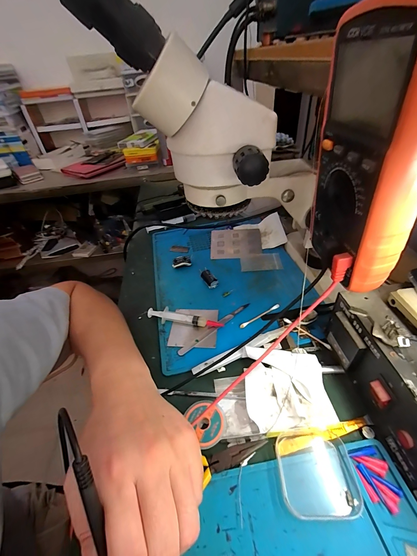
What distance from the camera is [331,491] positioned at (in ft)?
0.715

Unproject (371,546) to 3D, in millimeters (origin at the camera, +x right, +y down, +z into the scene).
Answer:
(126, 207, 194)

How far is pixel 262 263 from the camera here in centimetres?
45.3

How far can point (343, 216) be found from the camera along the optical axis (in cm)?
20.2

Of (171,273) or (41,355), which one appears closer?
(41,355)

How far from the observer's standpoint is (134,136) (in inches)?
32.97

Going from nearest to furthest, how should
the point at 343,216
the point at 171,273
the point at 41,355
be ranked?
the point at 343,216
the point at 41,355
the point at 171,273

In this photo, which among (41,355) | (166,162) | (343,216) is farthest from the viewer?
(166,162)

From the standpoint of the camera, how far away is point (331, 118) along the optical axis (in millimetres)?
186

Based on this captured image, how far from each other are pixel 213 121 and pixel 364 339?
0.253m

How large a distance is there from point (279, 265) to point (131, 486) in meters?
0.378

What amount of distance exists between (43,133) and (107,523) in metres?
1.288

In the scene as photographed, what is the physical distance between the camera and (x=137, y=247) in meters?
0.534

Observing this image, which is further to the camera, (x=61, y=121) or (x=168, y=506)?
(x=61, y=121)

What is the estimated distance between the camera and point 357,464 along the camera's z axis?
0.229 meters

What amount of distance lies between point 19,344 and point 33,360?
0.026m

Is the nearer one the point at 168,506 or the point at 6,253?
the point at 168,506

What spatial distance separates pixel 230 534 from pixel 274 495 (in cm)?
4.7

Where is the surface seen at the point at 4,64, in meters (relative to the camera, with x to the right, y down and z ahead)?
(-0.710, -0.744, 0.874)

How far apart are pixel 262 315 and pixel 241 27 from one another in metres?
0.599

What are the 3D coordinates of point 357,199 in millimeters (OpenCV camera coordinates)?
(104, -54, 175)

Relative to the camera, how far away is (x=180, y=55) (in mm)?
232

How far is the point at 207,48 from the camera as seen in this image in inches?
24.16
